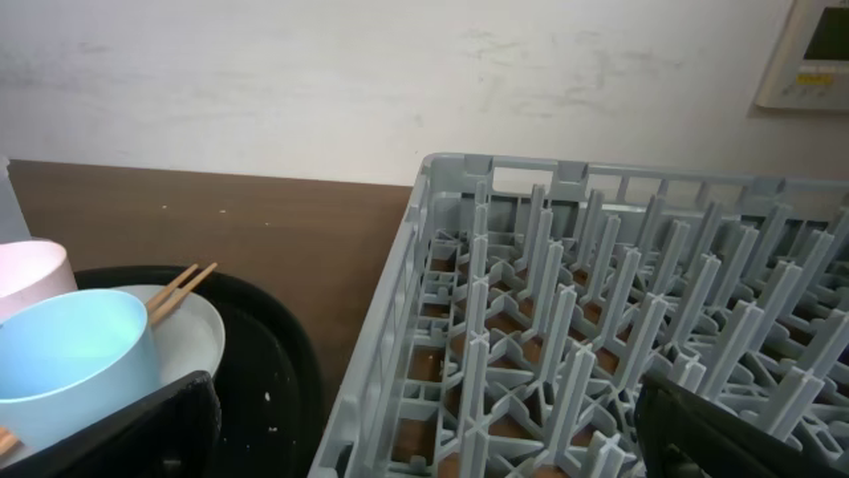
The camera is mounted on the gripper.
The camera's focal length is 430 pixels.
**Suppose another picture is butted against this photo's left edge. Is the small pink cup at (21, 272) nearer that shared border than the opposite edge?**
yes

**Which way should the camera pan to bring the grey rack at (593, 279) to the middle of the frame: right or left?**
right

